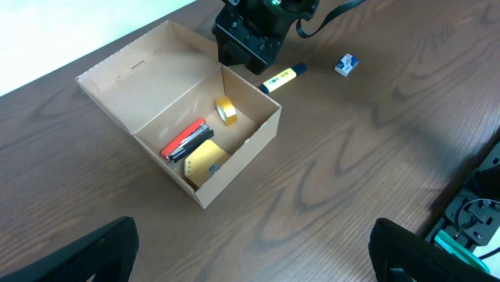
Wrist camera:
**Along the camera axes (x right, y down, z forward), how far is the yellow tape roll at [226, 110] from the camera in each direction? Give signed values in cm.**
(-4.6, -5.8, 46.9)

